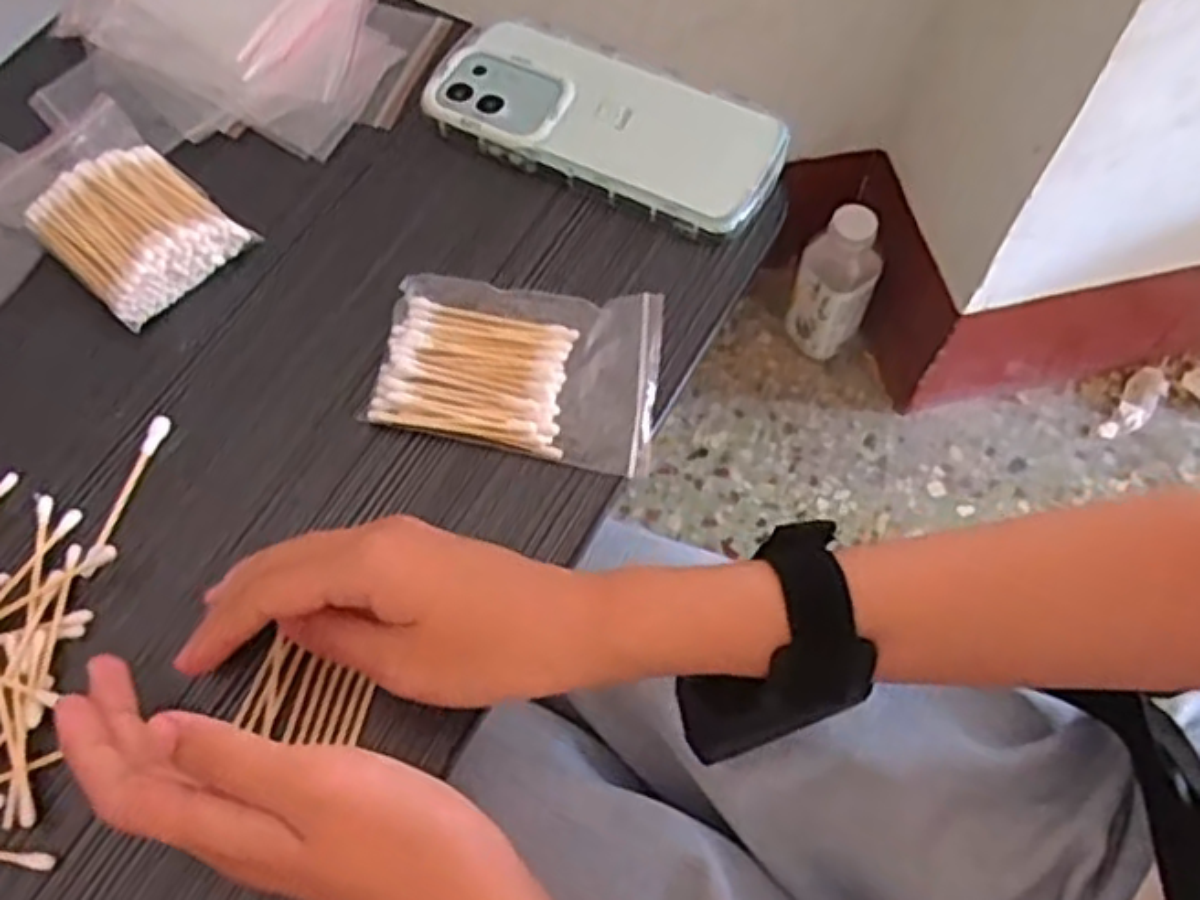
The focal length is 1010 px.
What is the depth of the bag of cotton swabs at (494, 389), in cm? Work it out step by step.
Opposite edges: (381, 359), (657, 393)
Real span across the line of sight ~ 11.6 cm
Span in pixels = sqrt((657 - 381)**2 + (393 - 359)**2) = 278 px
Depth = focal length * real span / span in pixels = 1010 * 11.6 / 278 = 42.1 cm
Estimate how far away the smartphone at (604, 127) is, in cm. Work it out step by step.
Opposite edges: (438, 66), (771, 191)
Real span across the line of sight ~ 17.0 cm
Span in pixels = sqrt((771 - 438)**2 + (191 - 66)**2) = 356 px
Depth = focal length * real span / span in pixels = 1010 * 17.0 / 356 = 48.2 cm
